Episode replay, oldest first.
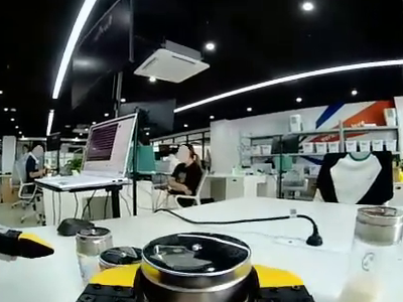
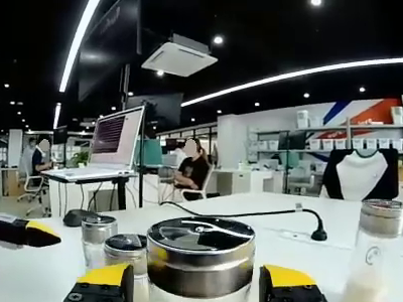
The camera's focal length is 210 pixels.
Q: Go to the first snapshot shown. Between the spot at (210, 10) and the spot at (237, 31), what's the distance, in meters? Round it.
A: 0.6
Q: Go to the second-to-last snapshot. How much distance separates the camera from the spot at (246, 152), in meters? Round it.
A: 5.5
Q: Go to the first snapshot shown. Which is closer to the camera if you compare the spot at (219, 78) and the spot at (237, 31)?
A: spot at (237, 31)
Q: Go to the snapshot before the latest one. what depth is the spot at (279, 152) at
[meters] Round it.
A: 3.7
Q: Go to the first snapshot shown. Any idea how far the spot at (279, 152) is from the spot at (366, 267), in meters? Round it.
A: 3.7
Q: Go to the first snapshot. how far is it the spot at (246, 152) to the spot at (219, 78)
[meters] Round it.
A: 2.1
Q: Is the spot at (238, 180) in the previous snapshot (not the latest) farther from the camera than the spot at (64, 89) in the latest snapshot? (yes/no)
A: no
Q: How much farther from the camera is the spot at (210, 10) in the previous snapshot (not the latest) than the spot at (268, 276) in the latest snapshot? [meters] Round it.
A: 2.3
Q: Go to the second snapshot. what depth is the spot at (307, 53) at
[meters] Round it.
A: 3.2
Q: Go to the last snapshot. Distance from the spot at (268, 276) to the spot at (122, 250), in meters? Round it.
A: 0.1
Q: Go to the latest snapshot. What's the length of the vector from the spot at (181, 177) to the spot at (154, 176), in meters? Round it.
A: 0.4
